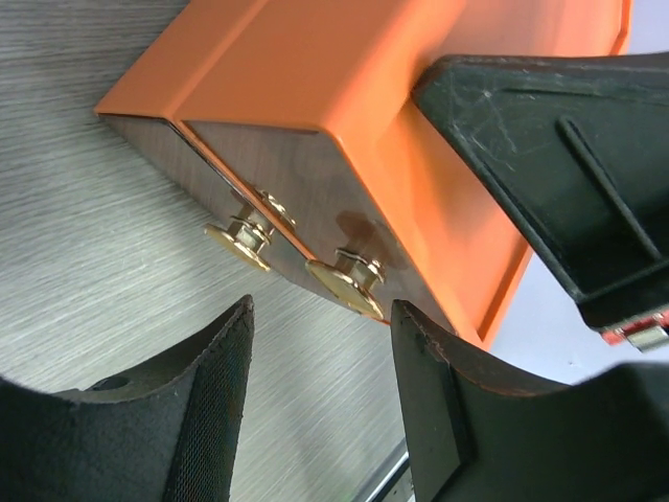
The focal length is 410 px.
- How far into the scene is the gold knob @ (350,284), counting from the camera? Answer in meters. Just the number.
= 0.154
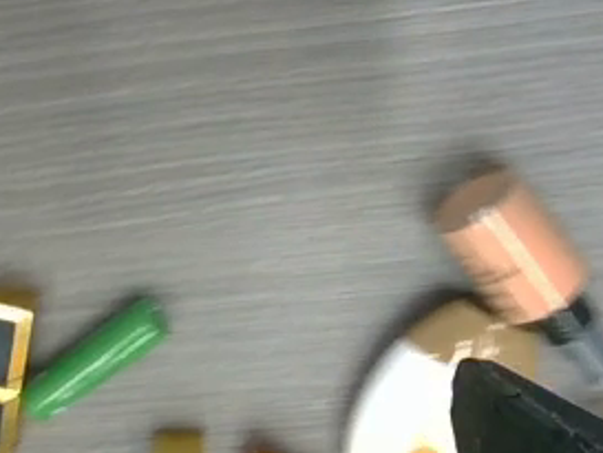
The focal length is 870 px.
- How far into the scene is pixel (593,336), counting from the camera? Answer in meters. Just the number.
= 0.334
